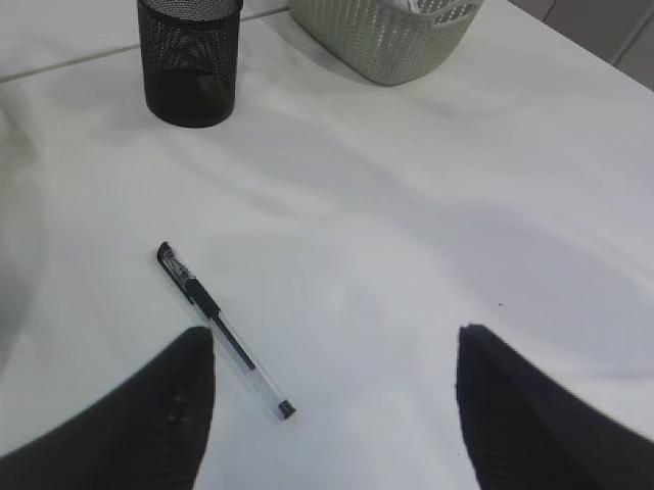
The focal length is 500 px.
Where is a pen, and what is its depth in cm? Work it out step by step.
Position in the image: (178, 271)
Edges: (159, 246), (289, 416)
Apparent size = √((289 − 159)² + (416 − 246)²) = 214 px
Physical size ≈ 14.9 cm
Depth = focal length × physical size / apparent size = 500 × 14.9 / 214 = 34.8 cm
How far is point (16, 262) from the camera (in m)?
0.34
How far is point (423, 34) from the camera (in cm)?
50.2
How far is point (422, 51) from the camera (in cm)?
52.7
